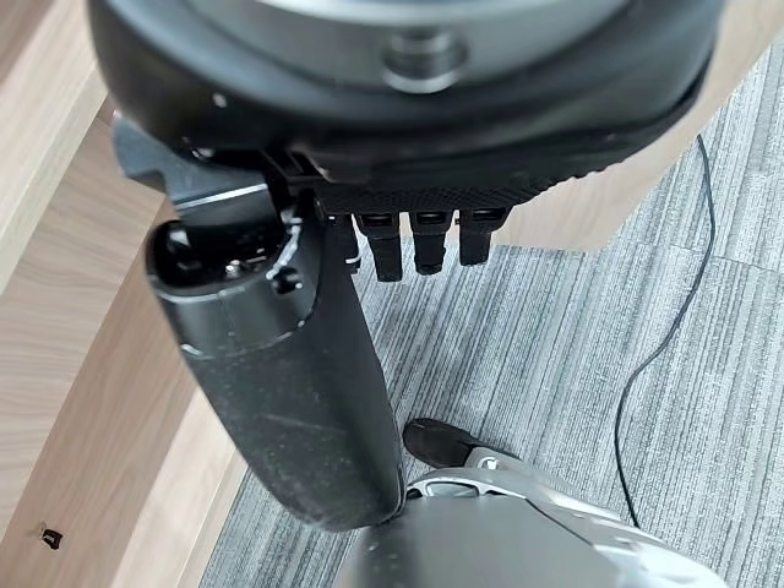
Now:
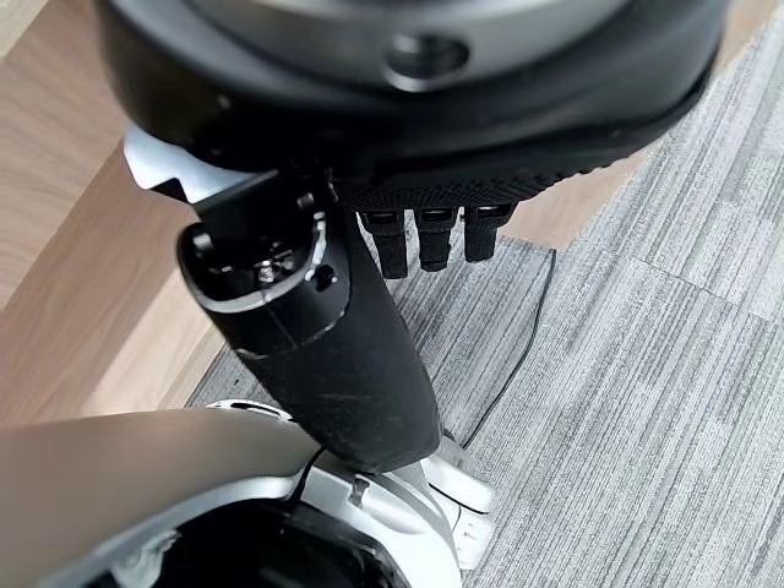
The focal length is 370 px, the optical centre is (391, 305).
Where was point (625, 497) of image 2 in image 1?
[718, 497]
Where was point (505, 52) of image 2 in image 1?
on the gripper
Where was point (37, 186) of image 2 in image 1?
[81, 282]
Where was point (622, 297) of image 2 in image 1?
[670, 287]
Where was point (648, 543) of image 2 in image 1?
[752, 542]
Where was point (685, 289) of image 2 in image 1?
[733, 268]
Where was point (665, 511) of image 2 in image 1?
[763, 504]
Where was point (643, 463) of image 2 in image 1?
[729, 457]
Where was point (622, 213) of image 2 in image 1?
[652, 205]
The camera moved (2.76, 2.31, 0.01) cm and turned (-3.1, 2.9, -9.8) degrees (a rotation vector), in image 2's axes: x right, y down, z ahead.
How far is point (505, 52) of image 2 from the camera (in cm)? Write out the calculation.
Same point in image 1: it moves with the camera, so can't triangulate
Depth ≈ 4.2 cm
